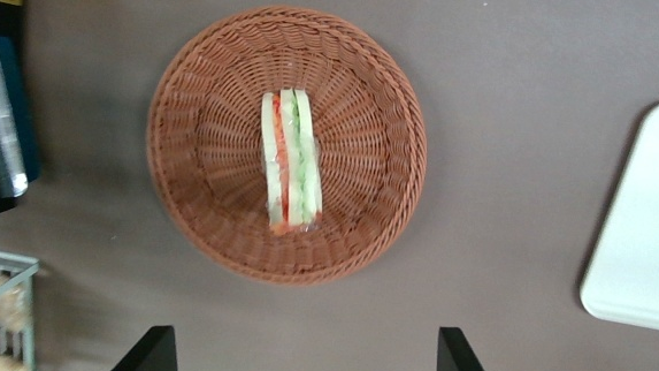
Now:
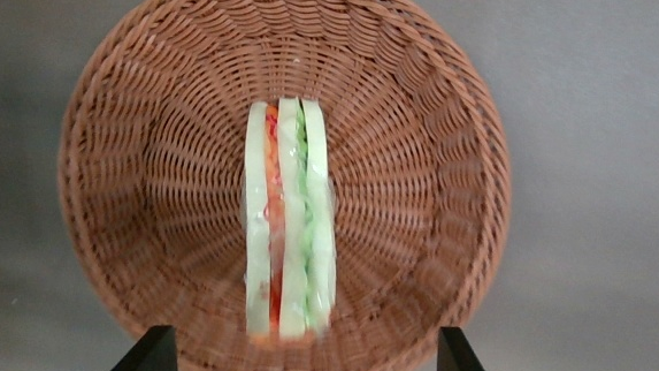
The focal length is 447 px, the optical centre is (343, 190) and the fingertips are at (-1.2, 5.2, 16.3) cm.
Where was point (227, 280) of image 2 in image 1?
[254, 211]
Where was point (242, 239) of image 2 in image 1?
[262, 182]
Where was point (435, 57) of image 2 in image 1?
[372, 59]
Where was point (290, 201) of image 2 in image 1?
[290, 151]
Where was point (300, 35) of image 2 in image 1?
[291, 47]
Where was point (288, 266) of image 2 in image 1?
[291, 187]
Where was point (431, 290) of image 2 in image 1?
[386, 207]
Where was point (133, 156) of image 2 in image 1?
[189, 133]
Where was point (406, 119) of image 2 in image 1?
[362, 97]
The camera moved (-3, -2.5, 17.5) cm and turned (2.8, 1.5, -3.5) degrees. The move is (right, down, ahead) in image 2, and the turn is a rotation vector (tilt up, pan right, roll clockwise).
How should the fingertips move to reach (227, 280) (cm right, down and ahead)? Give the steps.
In image 1: (254, 211)
Lens distortion: small
Corrected for the turn = (254, 211) rotated by (-2.8, -1.5, 3.5) degrees = (240, 227)
Disparity in y = 227 - 280 = -53 px
Pixels from centre = 227 - 190 = 37 px
Depth = (focal length · move down - pixels from centre · move ahead) / disparity = (447 · (-2.5) - 37 · 17.5) / (-53) = (-1117.5 - 647.5) / (-53) = -1765 / (-53) = 33.3 cm
Right of the camera = (x - centre x) · depth / focal length = (227 - 343) · 33.3 / 447 = -8.6 cm
Down from the camera = (y - centre y) · depth / focal length = (280 - 190) · 33.3 / 447 = 6.7 cm
Offset = (right, down, depth) - fingertips = (-8.6, 6.7, 33.3) - (-1.2, 5.2, 16.3) = (-7.4, 1.5, 17.0) cm
Is that point where the fingertips would close? no
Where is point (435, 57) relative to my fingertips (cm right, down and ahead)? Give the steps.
In image 1: (372, 59)
Lens distortion: small
Corrected for the turn = (372, 59) rotated by (-2.8, -1.5, 3.5) degrees = (367, 84)
Disparity in x = 367 - 435 = -68 px
Pixels from centre = 367 - 343 = 24 px
Depth = (focal length · move right - pixels from centre · move ahead) / disparity = (447 · (-3) - 24 · 17.5) / (-68) = (-1341 - 420) / (-68) = -1761 / (-68) = 25.9 cm
Right of the camera = (x - centre x) · depth / focal length = (435 - 343) · 25.9 / 447 = 5.3 cm
Down from the camera = (y - centre y) · depth / focal length = (57 - 190) · 25.9 / 447 = -7.7 cm
Offset = (right, down, depth) - fingertips = (5.3, -7.7, 25.9) - (-1.2, 5.2, 16.3) = (6.5, -12.9, 9.6) cm
Is that point where the fingertips would close? no
